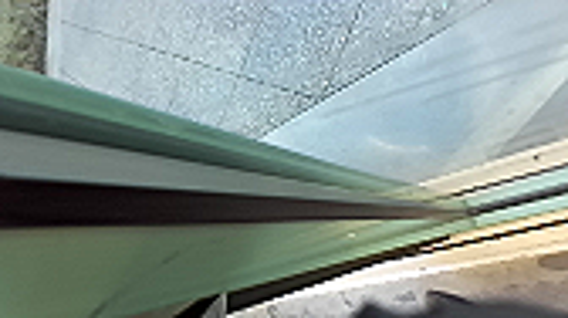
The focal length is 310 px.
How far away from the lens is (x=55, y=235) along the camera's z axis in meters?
0.123

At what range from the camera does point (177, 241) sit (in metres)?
0.167

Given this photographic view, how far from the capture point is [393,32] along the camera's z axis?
3.312 feet

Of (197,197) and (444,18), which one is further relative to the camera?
(444,18)

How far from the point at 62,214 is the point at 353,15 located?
1.128 m

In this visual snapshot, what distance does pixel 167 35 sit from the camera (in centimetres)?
152.3

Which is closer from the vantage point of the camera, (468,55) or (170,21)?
(468,55)

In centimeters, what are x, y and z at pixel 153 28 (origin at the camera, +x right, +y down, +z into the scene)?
(-66.4, -67.0, 156.8)

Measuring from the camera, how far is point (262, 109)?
51.60 inches

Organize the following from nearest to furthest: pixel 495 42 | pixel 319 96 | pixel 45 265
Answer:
1. pixel 45 265
2. pixel 495 42
3. pixel 319 96

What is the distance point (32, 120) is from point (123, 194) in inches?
1.84

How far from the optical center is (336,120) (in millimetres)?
1158

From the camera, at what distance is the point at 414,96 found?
39.25 inches

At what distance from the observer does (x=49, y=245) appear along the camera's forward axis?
12.3 cm

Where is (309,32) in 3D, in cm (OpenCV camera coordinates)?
(9.9, -48.1, 115.8)

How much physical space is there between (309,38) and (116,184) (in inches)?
45.02

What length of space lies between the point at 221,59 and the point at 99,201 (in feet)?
4.411
